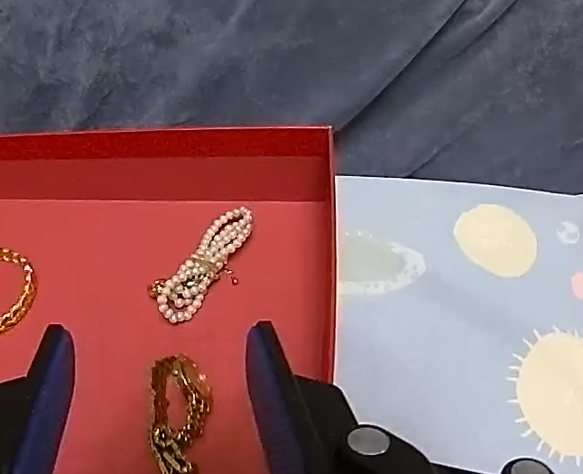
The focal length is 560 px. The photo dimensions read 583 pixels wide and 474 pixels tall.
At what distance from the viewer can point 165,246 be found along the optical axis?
0.281 m

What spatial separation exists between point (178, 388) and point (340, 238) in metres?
0.112

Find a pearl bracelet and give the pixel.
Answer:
[205, 276]

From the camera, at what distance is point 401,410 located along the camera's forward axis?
0.223m

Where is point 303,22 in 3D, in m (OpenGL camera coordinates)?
(0.022, 0.257, -0.640)

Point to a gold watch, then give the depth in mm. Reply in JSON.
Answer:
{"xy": [180, 419], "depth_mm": 220}

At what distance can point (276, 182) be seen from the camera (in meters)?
0.287

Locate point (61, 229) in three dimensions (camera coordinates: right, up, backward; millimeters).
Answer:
(-126, 3, -289)

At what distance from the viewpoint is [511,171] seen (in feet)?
2.350

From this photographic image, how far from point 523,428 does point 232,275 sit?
0.509 feet

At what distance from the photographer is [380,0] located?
0.623m

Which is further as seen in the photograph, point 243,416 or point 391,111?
point 391,111

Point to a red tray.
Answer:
(325,329)

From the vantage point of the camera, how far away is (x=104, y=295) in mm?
261

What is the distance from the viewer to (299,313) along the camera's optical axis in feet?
0.828

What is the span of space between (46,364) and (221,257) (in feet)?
0.561

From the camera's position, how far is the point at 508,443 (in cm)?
21.2

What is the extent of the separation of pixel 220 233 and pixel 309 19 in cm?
44.8

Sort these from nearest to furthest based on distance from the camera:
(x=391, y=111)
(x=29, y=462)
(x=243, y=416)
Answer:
(x=29, y=462), (x=243, y=416), (x=391, y=111)

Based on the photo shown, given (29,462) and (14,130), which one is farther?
(14,130)
